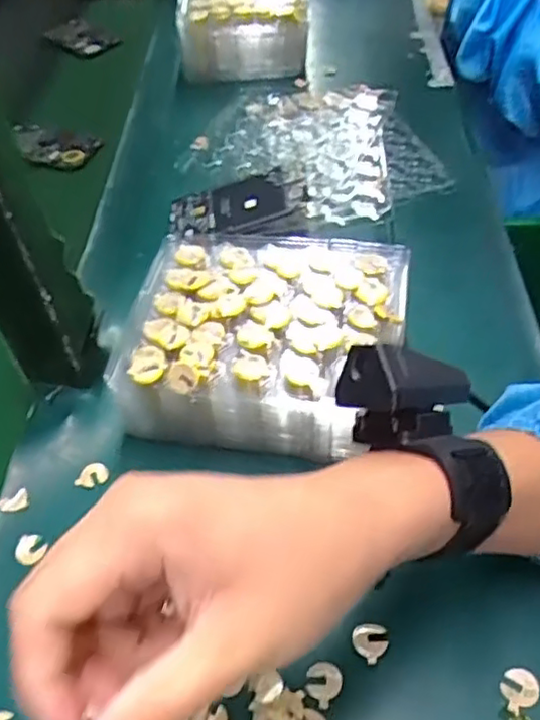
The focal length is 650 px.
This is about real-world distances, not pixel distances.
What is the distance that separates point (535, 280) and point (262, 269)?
53.0cm

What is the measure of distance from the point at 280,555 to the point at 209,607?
30 millimetres

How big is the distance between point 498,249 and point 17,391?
380mm

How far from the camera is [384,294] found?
1.364 ft

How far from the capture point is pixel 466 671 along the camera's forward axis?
314 millimetres

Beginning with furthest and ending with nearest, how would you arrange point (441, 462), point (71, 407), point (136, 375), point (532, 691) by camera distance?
point (71, 407) → point (136, 375) → point (532, 691) → point (441, 462)

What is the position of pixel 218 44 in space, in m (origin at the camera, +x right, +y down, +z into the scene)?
(-0.059, -0.350, 0.757)

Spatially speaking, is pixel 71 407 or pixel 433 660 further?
pixel 71 407

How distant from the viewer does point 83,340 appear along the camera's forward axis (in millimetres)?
429

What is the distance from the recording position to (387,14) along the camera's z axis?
86.3 cm

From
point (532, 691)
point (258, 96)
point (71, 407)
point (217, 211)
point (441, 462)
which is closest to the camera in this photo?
point (441, 462)

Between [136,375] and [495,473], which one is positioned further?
[136,375]

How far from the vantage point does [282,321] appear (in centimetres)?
40.7

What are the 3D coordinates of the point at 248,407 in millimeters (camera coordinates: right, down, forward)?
(-13, 28, 376)

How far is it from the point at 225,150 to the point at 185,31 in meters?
0.20

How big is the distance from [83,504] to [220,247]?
0.20m

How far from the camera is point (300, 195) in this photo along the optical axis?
1.865 ft

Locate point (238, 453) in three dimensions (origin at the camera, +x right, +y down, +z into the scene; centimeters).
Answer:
(-2.1, 6.1, 41.8)

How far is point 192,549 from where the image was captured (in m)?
0.20

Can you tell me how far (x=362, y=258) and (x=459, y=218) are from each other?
171 mm

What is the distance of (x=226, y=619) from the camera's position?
205 millimetres

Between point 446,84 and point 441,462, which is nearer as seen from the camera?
point 441,462

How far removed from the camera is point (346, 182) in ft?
1.93
